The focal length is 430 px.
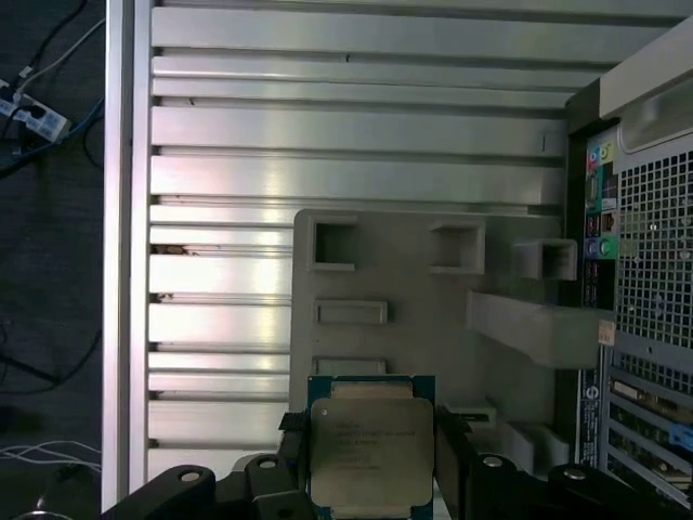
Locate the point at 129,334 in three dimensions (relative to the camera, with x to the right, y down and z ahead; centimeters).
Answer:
(-17.6, 5.6, 34.6)

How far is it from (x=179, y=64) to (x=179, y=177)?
0.090 m

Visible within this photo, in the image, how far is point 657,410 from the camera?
26.4cm

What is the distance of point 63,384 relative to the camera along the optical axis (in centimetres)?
112.5

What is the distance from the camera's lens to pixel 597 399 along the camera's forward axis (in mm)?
336

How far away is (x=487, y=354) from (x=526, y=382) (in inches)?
1.58

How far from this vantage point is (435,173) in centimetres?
34.7

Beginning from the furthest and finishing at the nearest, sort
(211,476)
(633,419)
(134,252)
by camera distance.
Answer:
(134,252)
(633,419)
(211,476)

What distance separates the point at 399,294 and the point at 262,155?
15.5 centimetres

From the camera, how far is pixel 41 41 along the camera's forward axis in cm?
110.7

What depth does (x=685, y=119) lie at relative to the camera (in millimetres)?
239

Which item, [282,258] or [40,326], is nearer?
[282,258]

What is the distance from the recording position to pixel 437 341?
34.3 centimetres

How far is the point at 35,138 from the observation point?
1.089 meters

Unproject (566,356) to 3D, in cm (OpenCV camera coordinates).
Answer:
(10.7, 4.5, 20.7)

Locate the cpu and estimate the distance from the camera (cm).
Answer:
(370, 456), 14.2 cm

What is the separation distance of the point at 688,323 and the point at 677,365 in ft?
0.082

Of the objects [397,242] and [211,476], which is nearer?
[211,476]
